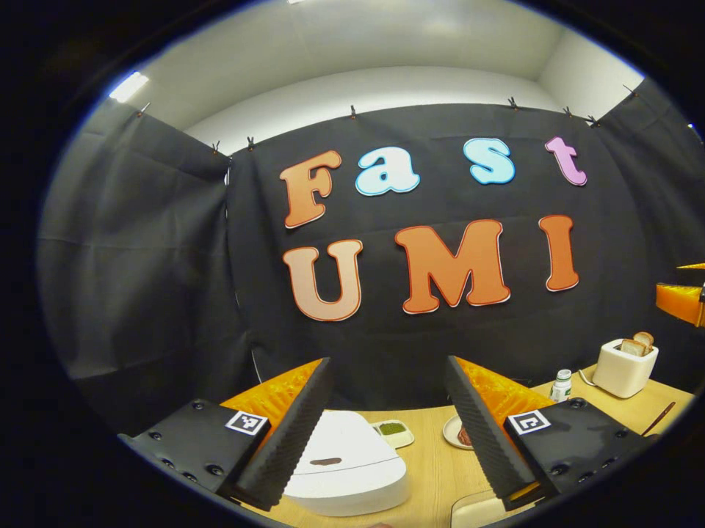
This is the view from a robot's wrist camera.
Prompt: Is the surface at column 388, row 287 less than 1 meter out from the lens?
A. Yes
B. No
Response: A

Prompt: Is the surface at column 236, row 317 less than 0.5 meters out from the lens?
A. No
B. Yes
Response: A

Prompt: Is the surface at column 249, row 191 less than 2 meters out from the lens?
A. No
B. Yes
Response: B

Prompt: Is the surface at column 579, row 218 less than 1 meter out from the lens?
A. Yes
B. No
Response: A

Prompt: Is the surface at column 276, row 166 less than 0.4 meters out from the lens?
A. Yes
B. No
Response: B

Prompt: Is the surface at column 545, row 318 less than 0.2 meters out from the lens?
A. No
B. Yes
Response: A

